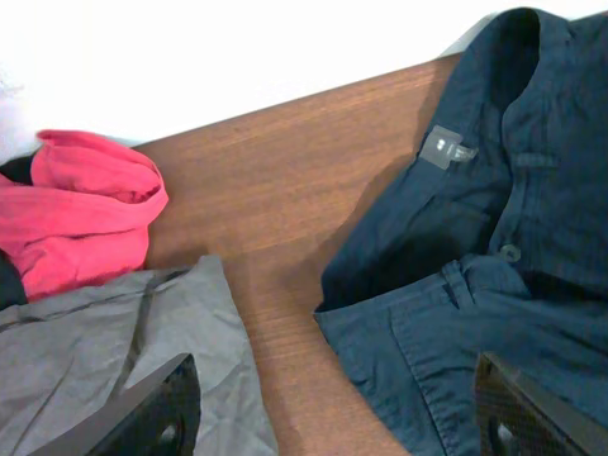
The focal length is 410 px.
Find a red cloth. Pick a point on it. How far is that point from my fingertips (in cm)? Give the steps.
Where the fingertips would meet: pixel (334, 374), depth ≈ 9.5 cm
Red cloth: pixel (66, 223), depth ≈ 39.2 cm
Ahead = object depth - fingertip depth = 39.2 - 9.5 = 29.7 cm
Right of the fingertips ≈ -26.1 cm
Down from the fingertips ≈ -3.9 cm
Distance = √(ahead² + right² + down²) = √(29.7² + (-26.1)² + (-3.9)²) = 39.7 cm
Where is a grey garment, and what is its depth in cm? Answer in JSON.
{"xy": [32, 366], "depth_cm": 34.5}
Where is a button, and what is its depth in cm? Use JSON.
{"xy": [508, 252], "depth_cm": 35.1}
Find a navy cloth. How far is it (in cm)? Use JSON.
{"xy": [547, 253], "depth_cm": 35.1}
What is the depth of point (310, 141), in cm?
42.3
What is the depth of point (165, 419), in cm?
7.8
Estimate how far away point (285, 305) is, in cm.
38.3
